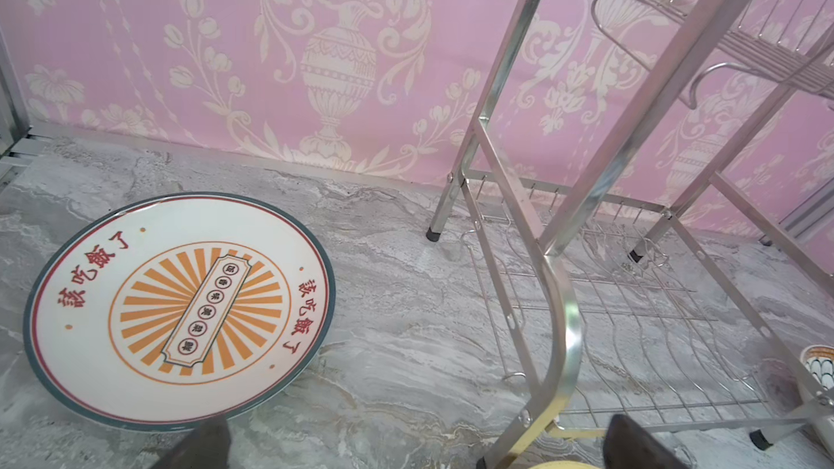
In the photo, the cream plate at (180, 304) is found to the left of the gripper.
Relative to the jaws, the side-to-side position of the dish rack at (549, 266) is 0.082 meters to the right.
Along the tool axis, the cream plate at (180, 304) sits beyond the tool tip by 0.176 meters.
